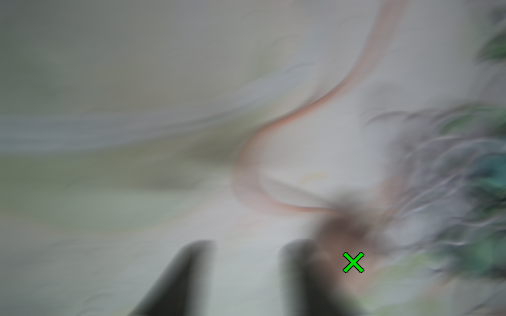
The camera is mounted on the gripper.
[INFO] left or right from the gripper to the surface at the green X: Right.
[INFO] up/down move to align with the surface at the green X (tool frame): Down: 1.5 inches.
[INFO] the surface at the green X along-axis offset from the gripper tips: 0.8 inches.
